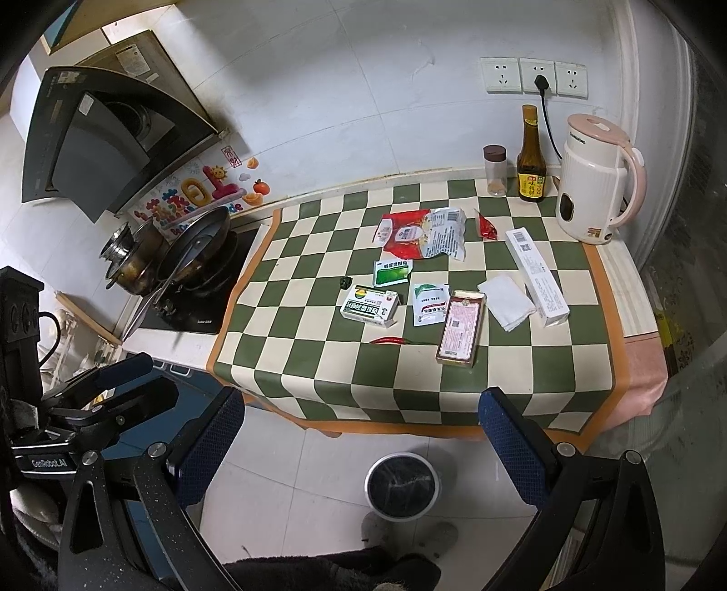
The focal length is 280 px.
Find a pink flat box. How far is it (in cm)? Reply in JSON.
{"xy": [461, 328], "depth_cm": 44.5}
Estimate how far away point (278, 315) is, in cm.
63.7
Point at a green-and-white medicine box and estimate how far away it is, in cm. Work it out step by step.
Pixel: (370, 307)
Endpoints: (343, 301), (396, 310)
Span in pixels = √((396 - 343)² + (310 - 301)²) = 54 px
Actual span ≈ 10.6 cm
Depth = focal length · actual span / span in pixels = 280 · 10.6 / 54 = 55.0 cm
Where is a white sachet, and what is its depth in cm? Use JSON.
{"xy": [427, 303], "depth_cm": 51.6}
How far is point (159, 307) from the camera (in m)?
0.852
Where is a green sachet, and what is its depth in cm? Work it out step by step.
Pixel: (391, 272)
Endpoints: (373, 274), (411, 270)
Span in pixels = √((411 - 373)² + (274 - 270)²) = 38 px
Actual span ≈ 8.3 cm
Depth = focal length · actual span / span in pixels = 280 · 8.3 / 38 = 61.2 cm
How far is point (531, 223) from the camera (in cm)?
54.1
